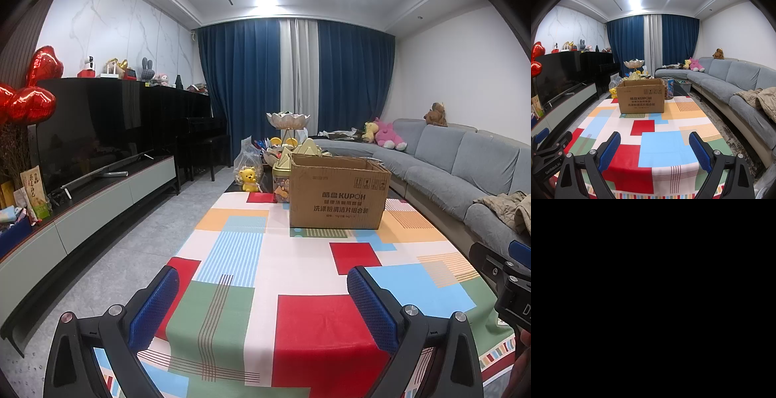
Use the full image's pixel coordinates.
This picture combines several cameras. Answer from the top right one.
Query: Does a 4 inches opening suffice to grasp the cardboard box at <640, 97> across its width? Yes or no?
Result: no
